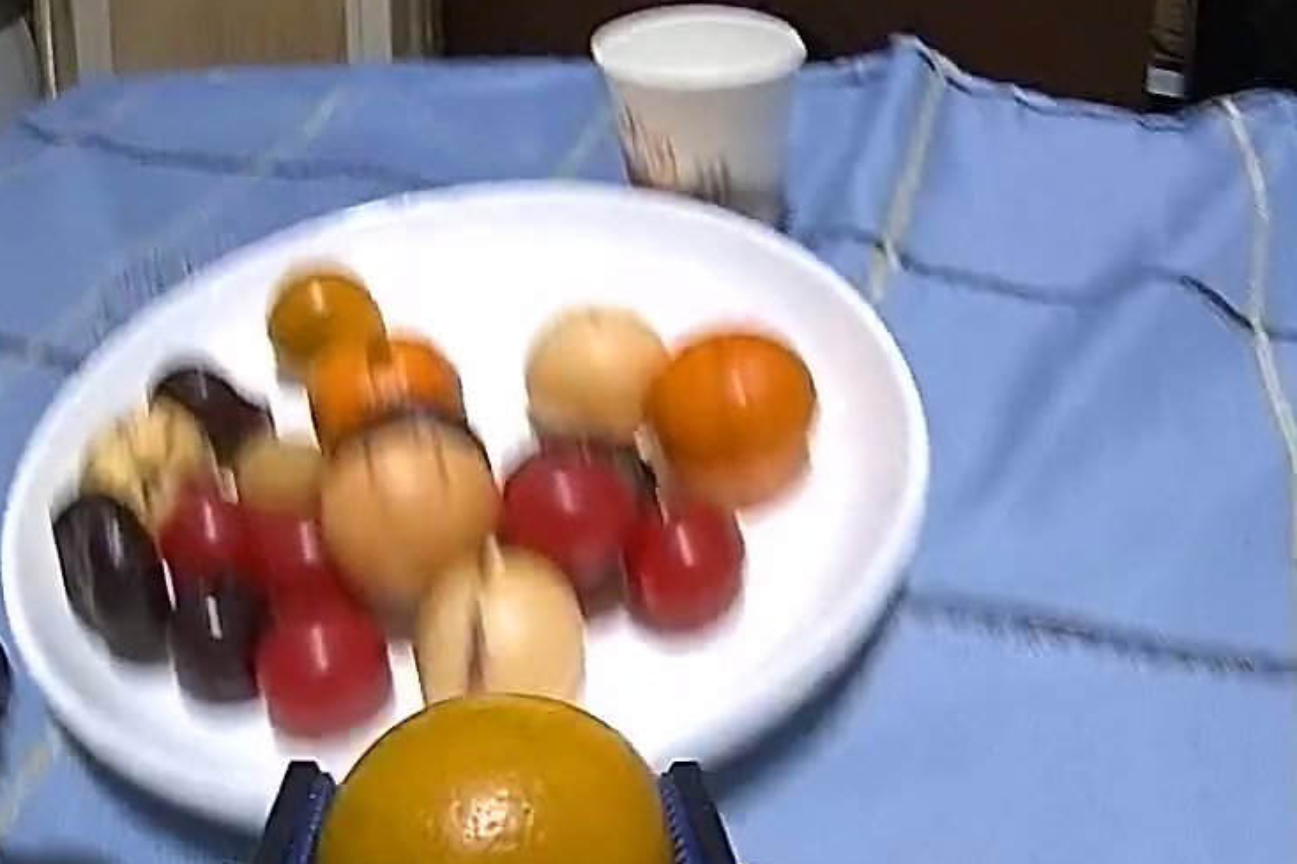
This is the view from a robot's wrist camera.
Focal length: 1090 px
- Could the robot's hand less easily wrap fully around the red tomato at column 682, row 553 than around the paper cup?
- no
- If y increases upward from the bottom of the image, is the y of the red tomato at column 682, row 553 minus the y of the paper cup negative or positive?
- negative
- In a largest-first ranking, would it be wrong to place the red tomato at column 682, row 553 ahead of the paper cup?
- yes
